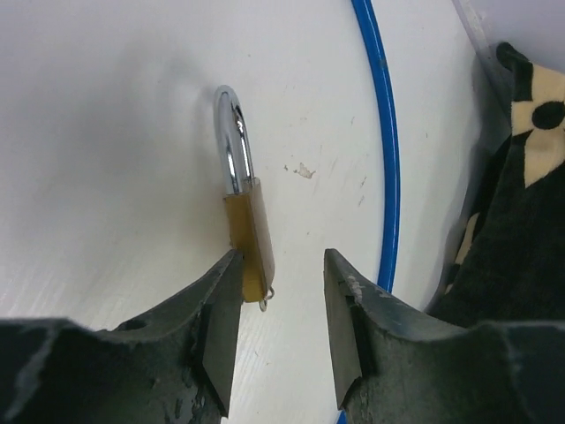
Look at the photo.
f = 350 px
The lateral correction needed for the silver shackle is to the left.
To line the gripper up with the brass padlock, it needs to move 0.020 m to the left.
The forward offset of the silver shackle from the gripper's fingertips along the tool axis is 0.078 m.
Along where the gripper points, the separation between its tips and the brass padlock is 0.038 m.
